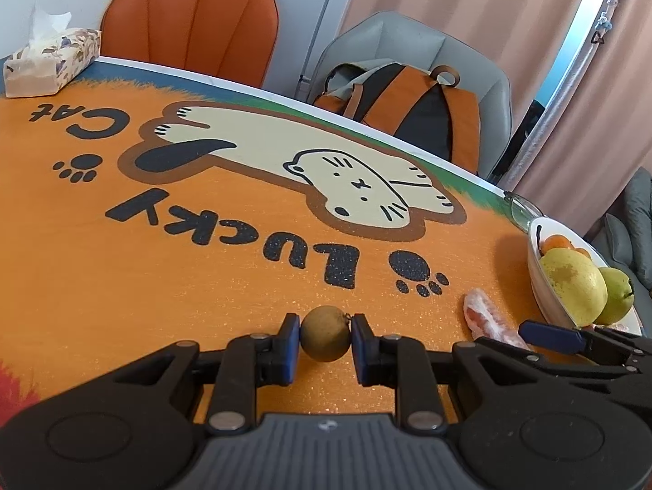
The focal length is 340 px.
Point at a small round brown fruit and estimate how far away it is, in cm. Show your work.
Position in the image: (323, 333)
Edges: (325, 305), (325, 361)
Size in pixels = 361 - 305 = 56 px
True size ≈ 2.5 cm
Depth = focal length · true size / size in pixels = 340 · 2.5 / 56 = 15.2 cm
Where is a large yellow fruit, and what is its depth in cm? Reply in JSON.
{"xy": [575, 278], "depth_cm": 23.5}
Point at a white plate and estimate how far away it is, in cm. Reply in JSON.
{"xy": [550, 304], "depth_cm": 24.2}
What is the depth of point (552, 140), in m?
1.331
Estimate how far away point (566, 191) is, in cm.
149.5
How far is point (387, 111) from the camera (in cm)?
61.4
